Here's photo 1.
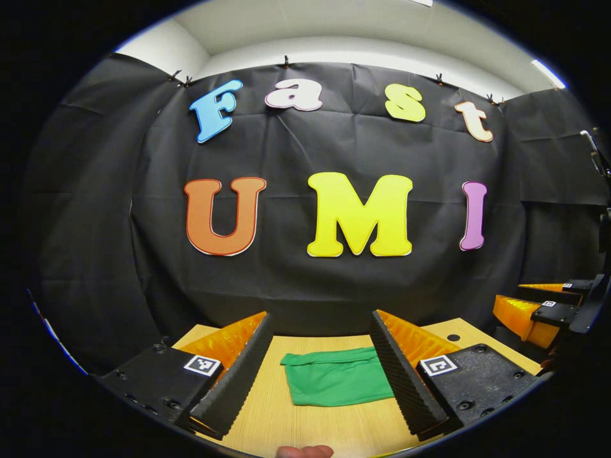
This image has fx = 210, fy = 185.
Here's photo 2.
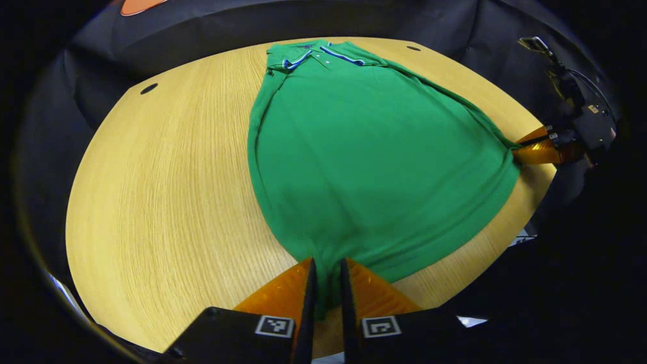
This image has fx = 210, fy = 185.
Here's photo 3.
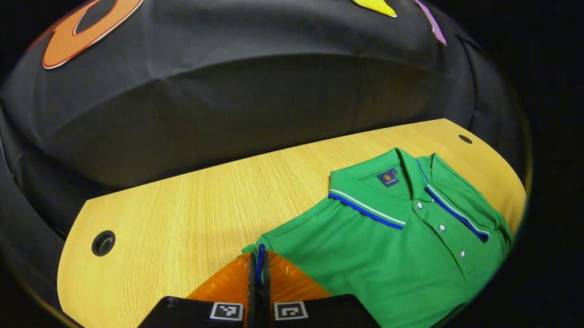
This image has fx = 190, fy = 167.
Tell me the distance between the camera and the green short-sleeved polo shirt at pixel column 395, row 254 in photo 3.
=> Approximately 13.7 centimeters.
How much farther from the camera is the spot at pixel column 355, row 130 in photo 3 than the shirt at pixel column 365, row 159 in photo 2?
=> 15.7 centimeters.
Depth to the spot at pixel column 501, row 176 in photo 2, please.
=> Approximately 17.9 centimeters.
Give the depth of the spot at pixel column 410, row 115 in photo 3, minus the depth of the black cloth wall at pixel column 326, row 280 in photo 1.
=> -19.7 centimeters.
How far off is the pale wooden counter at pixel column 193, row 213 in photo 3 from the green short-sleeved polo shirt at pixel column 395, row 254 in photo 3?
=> Approximately 22.2 centimeters.
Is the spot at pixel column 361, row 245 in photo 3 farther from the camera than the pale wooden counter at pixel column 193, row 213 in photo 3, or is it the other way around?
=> The pale wooden counter at pixel column 193, row 213 in photo 3.
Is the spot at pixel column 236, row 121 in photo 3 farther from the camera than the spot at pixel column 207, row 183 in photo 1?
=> No.
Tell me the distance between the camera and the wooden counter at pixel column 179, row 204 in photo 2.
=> Approximately 15.6 centimeters.
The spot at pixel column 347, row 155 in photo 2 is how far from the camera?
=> Approximately 19.1 centimeters.
